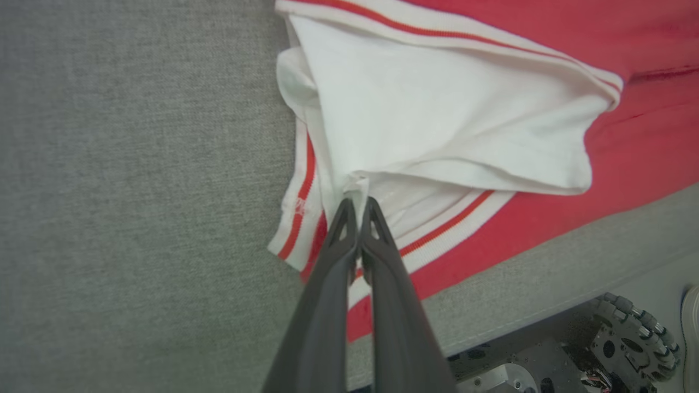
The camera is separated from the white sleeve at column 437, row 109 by 11.8cm.
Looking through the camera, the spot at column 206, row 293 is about 10.6cm away.
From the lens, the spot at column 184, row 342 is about 10.5cm away.
